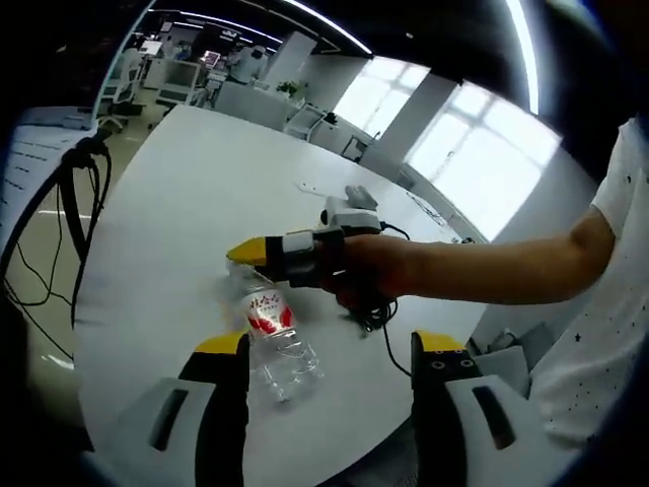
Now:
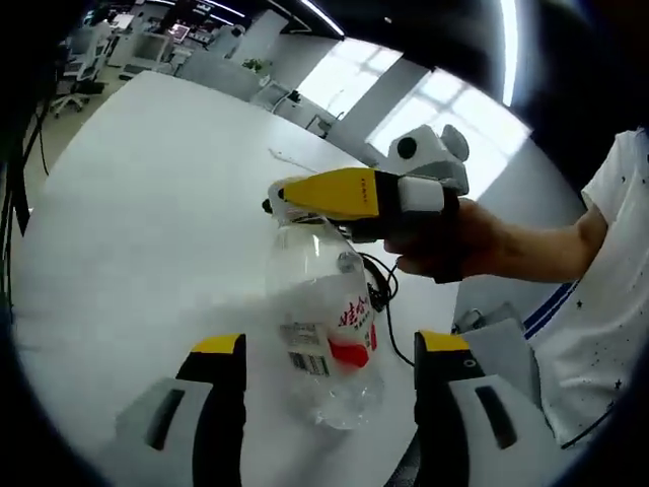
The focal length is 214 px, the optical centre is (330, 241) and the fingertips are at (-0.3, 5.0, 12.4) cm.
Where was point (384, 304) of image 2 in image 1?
[382, 324]
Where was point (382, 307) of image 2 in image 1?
[378, 327]
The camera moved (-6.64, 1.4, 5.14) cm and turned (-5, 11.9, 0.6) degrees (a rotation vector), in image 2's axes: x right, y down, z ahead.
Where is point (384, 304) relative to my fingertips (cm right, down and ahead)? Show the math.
Match in image 1: (382, 324)
Lens distortion: small
Without the rotation = (382, 324) rotated by (5, -11.9, -0.6) degrees = (336, 301)
Shift in x = 336 − 384 = -48 px
Pixels from centre = 336 − 330 = 6 px
Depth = (focal length × move right − pixels from centre × move ahead) ÷ shift = (214 × (-6.64) − 6 × 5.14) ÷ (-48) = (-1420.96 − 30.84) ÷ (-48) = -1451.8 ÷ (-48) = 30.2 cm
Right of the camera ≈ 8.1 cm
Down from the camera ≈ 9.5 cm
From the fingertips = (right, down, depth) − fingertips = (8.1, 9.5, 30.2) − (-0.3, 5.0, 12.4) = (8.4, 4.5, 17.8) cm
Between the fingers? no
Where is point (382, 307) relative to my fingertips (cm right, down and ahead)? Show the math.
Match in image 1: (378, 327)
Lens distortion: small
Without the rotation = (378, 327) rotated by (5, -11.9, -0.6) degrees = (333, 304)
Shift in x = 333 − 382 = -49 px
Pixels from centre = 333 − 330 = 3 px
Depth = (focal length × move right − pixels from centre × move ahead) ÷ shift = (214 × (-6.64) − 3 × 5.14) ÷ (-49) = (-1420.96 − 15.42) ÷ (-49) = -1436.38 ÷ (-49) = 29.3 cm
Right of the camera ≈ 7.6 cm
Down from the camera ≈ 9.7 cm
From the fingertips = (right, down, depth) − fingertips = (7.6, 9.7, 29.3) − (-0.3, 5.0, 12.4) = (7.9, 4.7, 16.9) cm
Between the fingers? no
